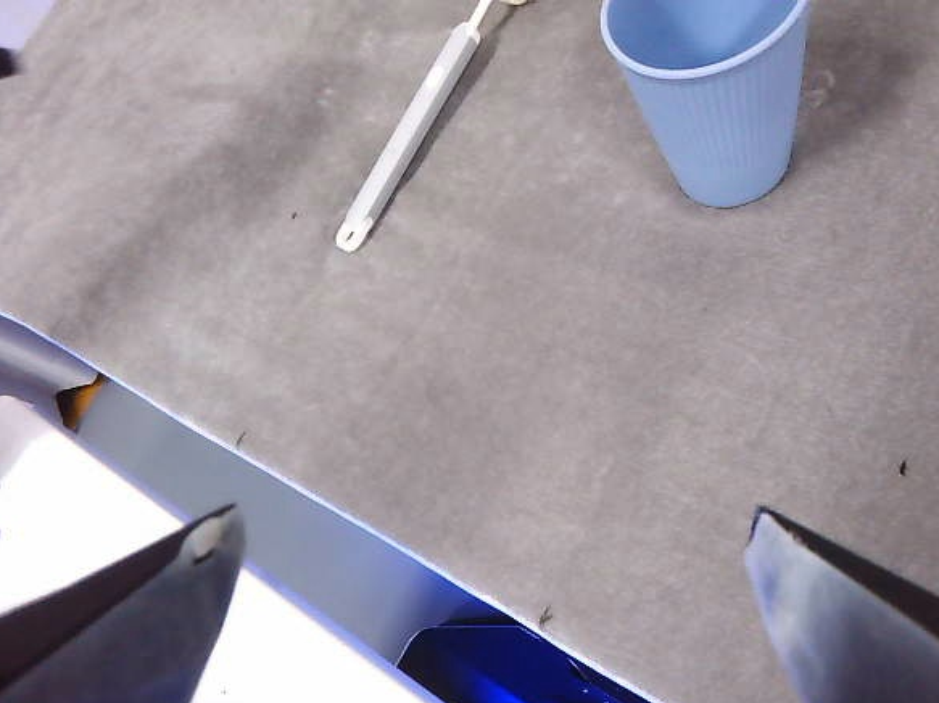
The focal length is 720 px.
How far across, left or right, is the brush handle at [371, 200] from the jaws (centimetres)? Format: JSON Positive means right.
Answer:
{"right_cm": -8.0}
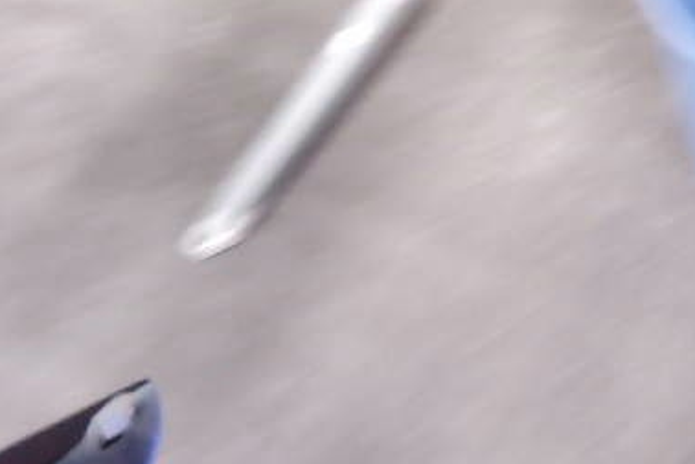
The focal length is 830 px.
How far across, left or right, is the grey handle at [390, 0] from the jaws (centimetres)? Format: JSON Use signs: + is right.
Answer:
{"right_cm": -3.0}
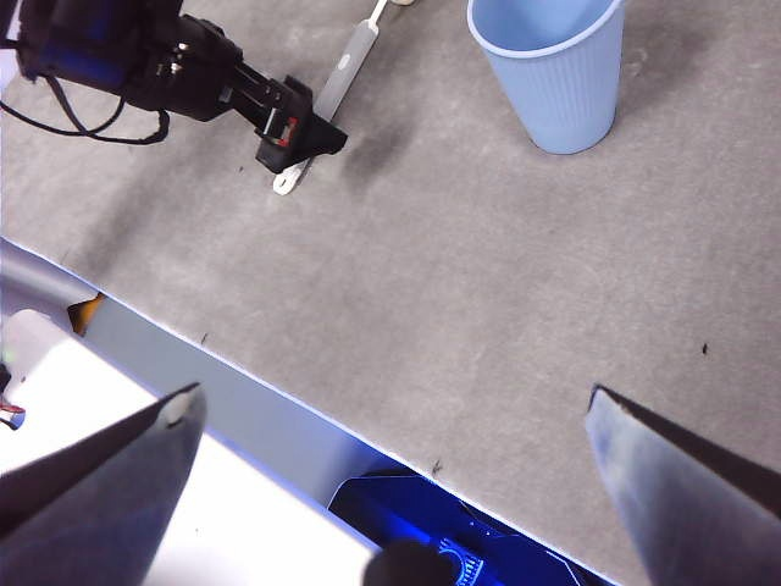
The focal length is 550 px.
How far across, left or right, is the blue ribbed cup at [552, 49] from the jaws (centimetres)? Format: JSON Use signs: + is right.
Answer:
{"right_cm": 7.4}
